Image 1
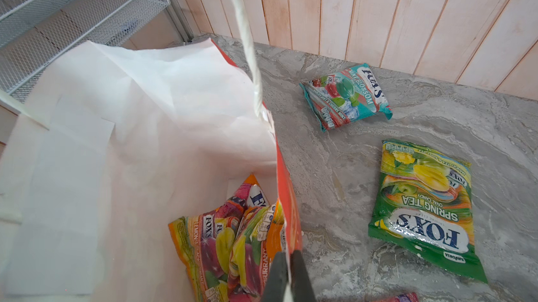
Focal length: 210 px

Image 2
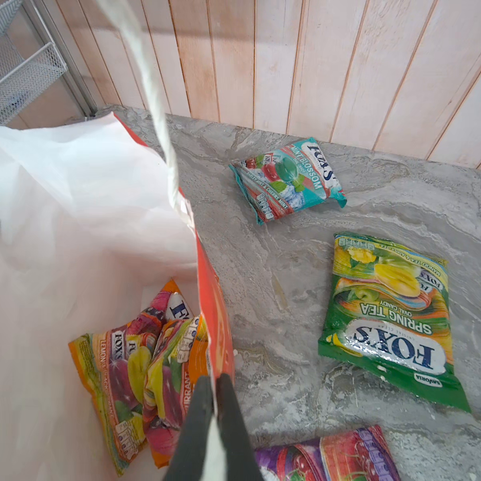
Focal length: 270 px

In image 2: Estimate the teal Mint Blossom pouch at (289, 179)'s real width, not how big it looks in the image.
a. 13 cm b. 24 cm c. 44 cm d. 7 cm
a
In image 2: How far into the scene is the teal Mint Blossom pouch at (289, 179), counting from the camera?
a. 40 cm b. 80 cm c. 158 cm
a
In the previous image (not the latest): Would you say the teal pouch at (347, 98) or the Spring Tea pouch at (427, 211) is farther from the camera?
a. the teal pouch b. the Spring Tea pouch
a
